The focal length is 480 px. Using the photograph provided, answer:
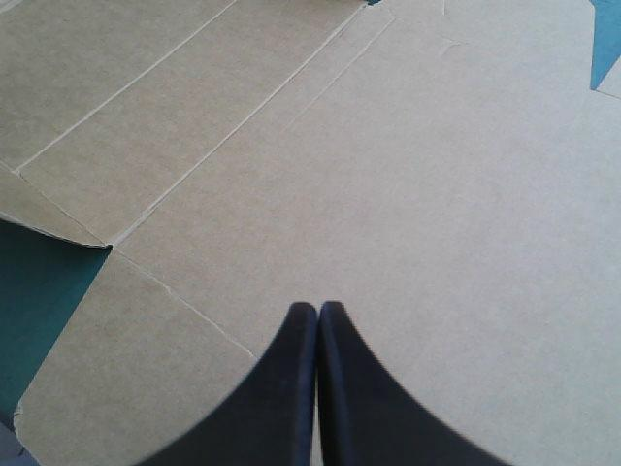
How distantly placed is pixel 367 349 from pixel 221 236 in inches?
7.85

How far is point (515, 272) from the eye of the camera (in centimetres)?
26.3

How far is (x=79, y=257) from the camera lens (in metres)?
0.280

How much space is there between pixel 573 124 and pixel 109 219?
0.988 ft

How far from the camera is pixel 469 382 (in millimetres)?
234

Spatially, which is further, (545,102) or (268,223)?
(545,102)

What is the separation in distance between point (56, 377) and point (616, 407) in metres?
0.272

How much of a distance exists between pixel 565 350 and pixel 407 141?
0.150m

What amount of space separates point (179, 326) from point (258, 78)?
0.188m

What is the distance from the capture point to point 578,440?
219 mm

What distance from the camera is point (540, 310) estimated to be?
0.824ft

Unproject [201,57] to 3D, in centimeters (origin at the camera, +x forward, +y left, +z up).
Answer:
(36.6, 8.2, 11.6)

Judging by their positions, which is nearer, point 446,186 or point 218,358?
point 218,358

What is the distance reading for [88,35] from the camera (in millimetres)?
385

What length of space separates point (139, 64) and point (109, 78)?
0.024 meters

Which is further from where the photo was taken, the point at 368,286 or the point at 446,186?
the point at 446,186

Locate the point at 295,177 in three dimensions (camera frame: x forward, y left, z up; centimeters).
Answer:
(30.3, 0.9, 2.1)

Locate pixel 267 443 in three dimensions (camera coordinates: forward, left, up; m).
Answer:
(0.064, 0.006, -0.031)

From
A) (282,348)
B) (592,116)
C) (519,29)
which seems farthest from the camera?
(519,29)

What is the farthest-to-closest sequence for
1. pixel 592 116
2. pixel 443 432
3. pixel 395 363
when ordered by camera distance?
pixel 592 116 → pixel 395 363 → pixel 443 432

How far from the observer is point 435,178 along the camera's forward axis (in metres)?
0.298

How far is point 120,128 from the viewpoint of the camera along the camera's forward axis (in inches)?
13.07

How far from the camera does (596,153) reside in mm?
302
